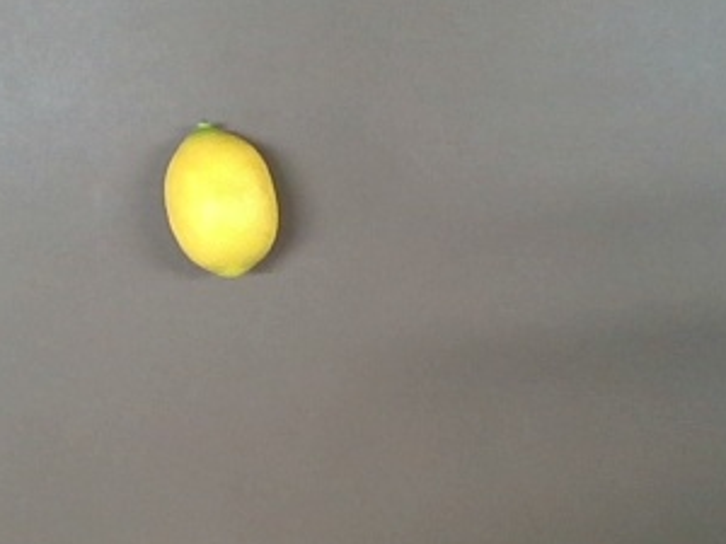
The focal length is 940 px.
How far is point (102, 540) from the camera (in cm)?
61.5
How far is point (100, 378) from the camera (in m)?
0.600
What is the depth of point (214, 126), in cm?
57.4
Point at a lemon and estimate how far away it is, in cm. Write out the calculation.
Location: (223, 206)
Opposite edges: (221, 129), (221, 274)
Size in the image = 274 - 129 = 145 px
True size ≈ 8.3 cm
Distance from the camera = focal length × true size / size in the image = 940 × 8.3 / 145 = 53.8 cm
